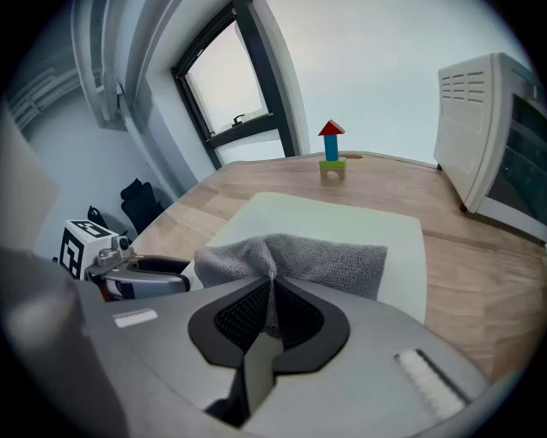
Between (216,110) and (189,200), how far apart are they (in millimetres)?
963

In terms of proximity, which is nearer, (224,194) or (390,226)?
(390,226)

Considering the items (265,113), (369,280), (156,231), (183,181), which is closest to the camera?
(369,280)

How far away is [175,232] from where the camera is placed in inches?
13.62

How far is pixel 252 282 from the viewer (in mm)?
95

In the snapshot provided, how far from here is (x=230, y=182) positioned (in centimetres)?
49.2

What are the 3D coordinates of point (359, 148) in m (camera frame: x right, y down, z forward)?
(0.488, -0.395, 0.591)

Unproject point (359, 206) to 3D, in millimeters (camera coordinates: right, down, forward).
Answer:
(158, -23, 212)

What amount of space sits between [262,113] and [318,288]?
1018 millimetres

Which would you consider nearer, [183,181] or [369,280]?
[369,280]

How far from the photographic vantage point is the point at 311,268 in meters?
0.110

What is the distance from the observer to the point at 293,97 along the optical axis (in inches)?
22.59

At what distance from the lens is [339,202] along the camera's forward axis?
23.5cm

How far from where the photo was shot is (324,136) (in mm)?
244

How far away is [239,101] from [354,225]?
44.49 inches

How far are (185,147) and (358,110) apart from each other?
1370 millimetres

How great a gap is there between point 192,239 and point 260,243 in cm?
25.6

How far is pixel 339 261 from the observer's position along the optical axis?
0.106m

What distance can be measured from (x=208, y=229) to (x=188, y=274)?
0.172 metres

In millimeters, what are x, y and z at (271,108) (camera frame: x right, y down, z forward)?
(-14, -643, 615)

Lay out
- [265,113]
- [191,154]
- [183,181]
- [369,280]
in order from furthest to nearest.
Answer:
[183,181]
[191,154]
[265,113]
[369,280]

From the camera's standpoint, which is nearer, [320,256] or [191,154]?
[320,256]

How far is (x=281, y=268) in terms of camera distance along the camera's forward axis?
114mm
